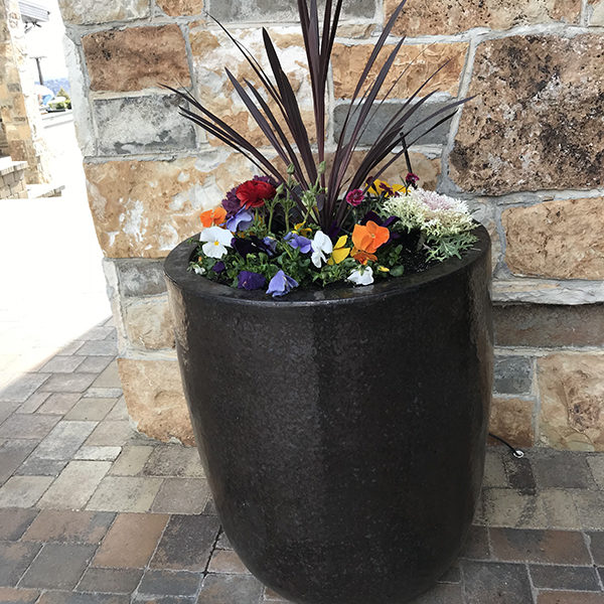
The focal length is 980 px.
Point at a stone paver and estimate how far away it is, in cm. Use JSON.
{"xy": [68, 526], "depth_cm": 220.6}
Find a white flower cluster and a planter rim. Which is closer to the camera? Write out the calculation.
White flower cluster: at (430, 212), depth ~ 182.8 cm
Planter rim: at (321, 294), depth ~ 163.8 cm
Compare the depths: 163.8 < 182.8
Closer to the camera: planter rim
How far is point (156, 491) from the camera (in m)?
2.319
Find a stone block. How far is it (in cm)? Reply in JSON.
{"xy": [157, 200], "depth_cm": 228.3}
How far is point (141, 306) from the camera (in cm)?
239.4
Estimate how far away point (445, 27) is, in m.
2.065
